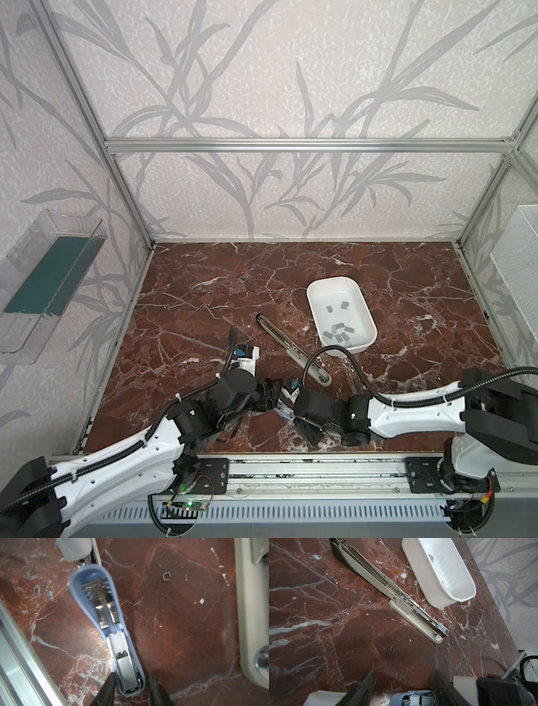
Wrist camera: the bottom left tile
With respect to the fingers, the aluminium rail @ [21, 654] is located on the left.
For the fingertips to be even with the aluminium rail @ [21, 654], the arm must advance 2.8 centimetres.
